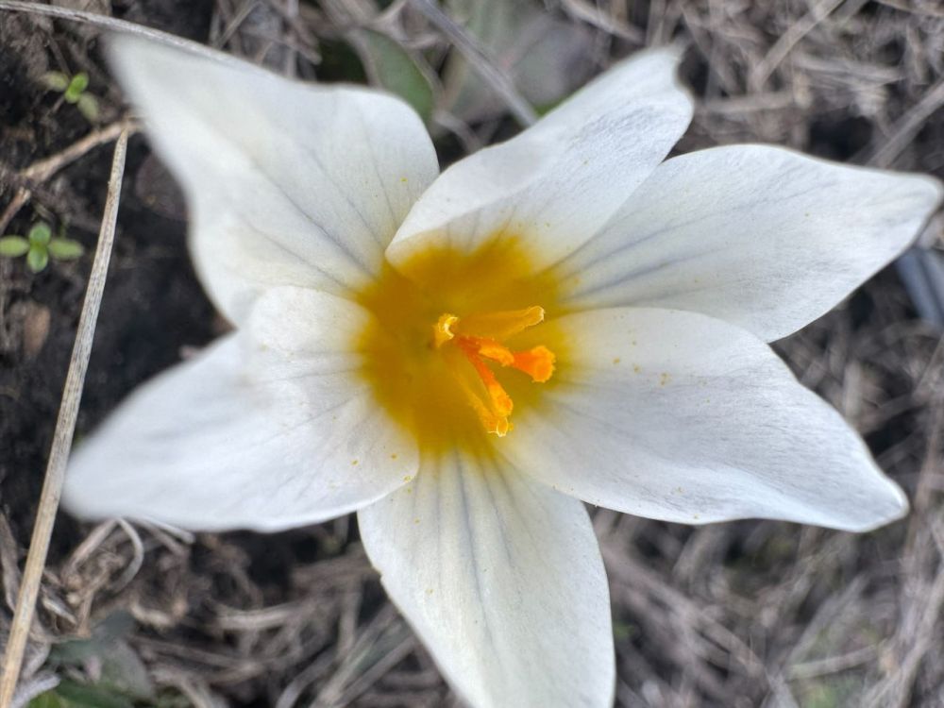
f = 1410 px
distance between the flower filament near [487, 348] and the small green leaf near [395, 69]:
31 mm
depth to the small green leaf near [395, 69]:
121 mm
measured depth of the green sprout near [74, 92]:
109 mm
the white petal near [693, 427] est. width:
14 mm
